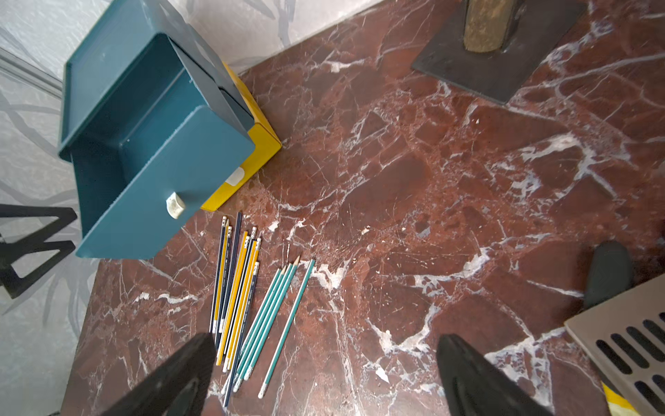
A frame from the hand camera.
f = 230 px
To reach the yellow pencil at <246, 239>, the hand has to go left.
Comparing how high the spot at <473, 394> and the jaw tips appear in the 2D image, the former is lower.
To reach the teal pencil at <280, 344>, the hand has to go left.
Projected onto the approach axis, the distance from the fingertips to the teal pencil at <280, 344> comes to 15 centimeters.
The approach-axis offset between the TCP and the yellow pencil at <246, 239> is 28 centimeters.
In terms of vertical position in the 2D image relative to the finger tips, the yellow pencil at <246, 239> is further up.
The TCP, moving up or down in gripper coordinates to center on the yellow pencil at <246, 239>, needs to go 14 centimeters down.
